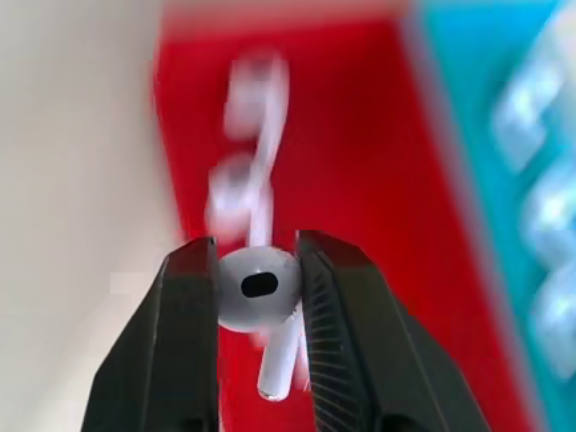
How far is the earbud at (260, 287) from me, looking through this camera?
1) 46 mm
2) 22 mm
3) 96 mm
3
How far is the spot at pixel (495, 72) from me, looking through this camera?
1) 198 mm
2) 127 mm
1
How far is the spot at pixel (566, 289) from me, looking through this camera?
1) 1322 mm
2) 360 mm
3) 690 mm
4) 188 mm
4
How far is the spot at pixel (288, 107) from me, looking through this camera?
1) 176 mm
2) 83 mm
1
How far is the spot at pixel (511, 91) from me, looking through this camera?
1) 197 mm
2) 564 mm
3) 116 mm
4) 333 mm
1
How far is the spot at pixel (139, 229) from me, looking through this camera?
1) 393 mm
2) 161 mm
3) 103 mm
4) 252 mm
2
